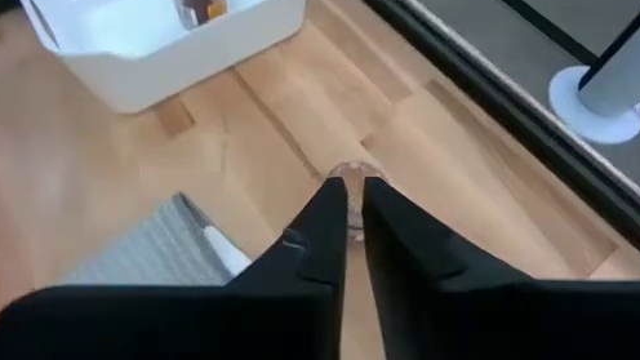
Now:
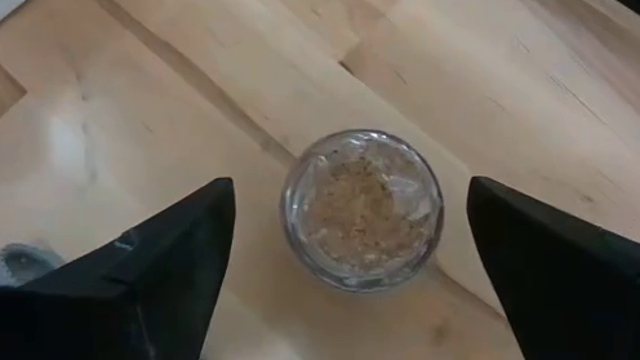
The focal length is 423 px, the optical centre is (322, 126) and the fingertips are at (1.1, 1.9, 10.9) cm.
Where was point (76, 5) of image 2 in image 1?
[230, 86]
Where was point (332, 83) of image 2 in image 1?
[354, 151]
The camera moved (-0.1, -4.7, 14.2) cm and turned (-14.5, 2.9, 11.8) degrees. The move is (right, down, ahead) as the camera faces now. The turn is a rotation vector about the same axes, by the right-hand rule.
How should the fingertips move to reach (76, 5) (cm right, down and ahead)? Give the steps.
In image 1: (230, 86)
Lens distortion: small
With the camera's turn undone = (230, 86) rotated by (14.5, -2.9, -11.8) degrees = (184, -4)
Parallax in x = 184 - 76 = 108 px
Pixels from centre = 184 - 322 = -138 px
Depth = (focal length × move right - pixels from centre × move ahead) / parallax = (423 × (-0.1) - (-138) × 14.2) / 108 = (-42.3 - (-1959.6)) / 108 = 1917.3 / 108 = 17.8 cm
Right of the camera = (x - centre x) × depth / focal length = (76 - 322) × 17.8 / 423 = -10.4 cm
Down from the camera = (y - centre y) × depth / focal length = (5 - 126) × 17.8 / 423 = -5.1 cm
Offset = (right, down, depth) - fingertips = (-10.4, -5.1, 17.8) - (1.1, 1.9, 10.9) = (-11.5, -7.0, 6.9) cm
Between the fingers? no
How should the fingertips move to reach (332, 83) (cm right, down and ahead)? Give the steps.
In image 1: (354, 151)
Lens distortion: small
With the camera's turn undone = (354, 151) rotated by (14.5, -2.9, -11.8) degrees = (326, 39)
Parallax in y = 39 - 83 = -44 px
Pixels from centre = 39 - 126 = -87 px
Depth = (focal length × move down - pixels from centre × move ahead) / parallax = (423 × (-4.7) - (-87) × 14.2) / (-44) = (-1988.1 - (-1235.4)) / (-44) = -752.7 / (-44) = 17.1 cm
Right of the camera = (x - centre x) × depth / focal length = (332 - 322) × 17.1 / 423 = 0.4 cm
Down from the camera = (y - centre y) × depth / focal length = (83 - 126) × 17.1 / 423 = -1.7 cm
Offset = (right, down, depth) - fingertips = (0.4, -1.7, 17.1) - (1.1, 1.9, 10.9) = (-0.7, -3.6, 6.2) cm
Between the fingers? no
